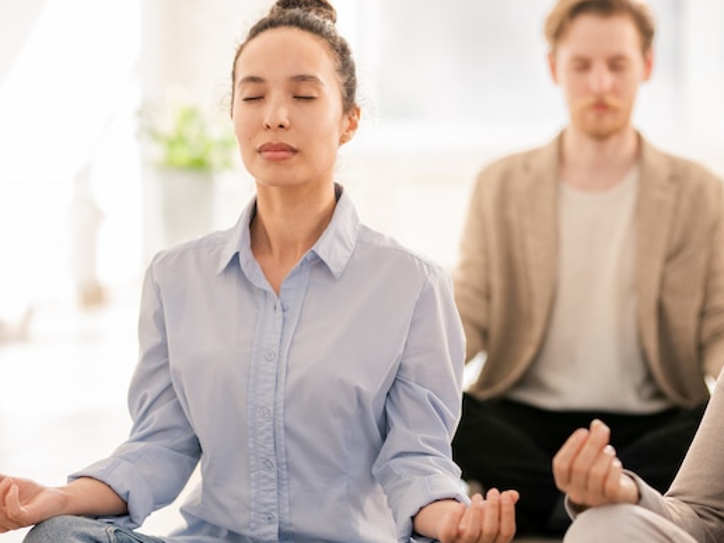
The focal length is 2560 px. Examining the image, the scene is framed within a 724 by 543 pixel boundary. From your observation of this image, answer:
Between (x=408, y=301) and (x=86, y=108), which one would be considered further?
(x=86, y=108)

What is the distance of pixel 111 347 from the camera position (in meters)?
10.3

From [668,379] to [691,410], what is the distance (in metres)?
0.15

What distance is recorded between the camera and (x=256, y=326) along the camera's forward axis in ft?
11.9

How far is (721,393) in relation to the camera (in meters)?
3.21

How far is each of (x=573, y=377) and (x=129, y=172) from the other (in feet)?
26.3

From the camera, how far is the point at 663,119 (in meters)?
14.8

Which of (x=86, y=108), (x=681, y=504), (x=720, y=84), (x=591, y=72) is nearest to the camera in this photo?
(x=681, y=504)

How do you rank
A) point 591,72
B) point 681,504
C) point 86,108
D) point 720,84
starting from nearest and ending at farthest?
point 681,504
point 591,72
point 86,108
point 720,84

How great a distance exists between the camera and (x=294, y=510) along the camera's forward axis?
11.7 ft

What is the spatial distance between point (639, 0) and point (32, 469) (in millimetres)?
2012

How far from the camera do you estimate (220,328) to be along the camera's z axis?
12.0ft

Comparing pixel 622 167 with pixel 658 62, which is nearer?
pixel 622 167

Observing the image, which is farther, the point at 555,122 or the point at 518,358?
the point at 555,122

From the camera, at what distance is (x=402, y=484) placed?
3437mm

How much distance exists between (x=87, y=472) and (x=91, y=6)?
8.99 meters

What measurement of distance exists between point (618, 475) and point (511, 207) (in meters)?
3.00

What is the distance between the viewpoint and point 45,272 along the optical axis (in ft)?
37.9

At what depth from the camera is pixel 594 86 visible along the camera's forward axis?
221 inches

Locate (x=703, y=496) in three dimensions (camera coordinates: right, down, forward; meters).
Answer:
(0.42, 0.28, 3.18)

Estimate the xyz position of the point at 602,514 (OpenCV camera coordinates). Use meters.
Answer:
(0.28, 0.28, 2.93)

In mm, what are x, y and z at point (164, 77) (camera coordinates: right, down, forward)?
(-1134, -1114, 14694)

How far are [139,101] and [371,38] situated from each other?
2.07m
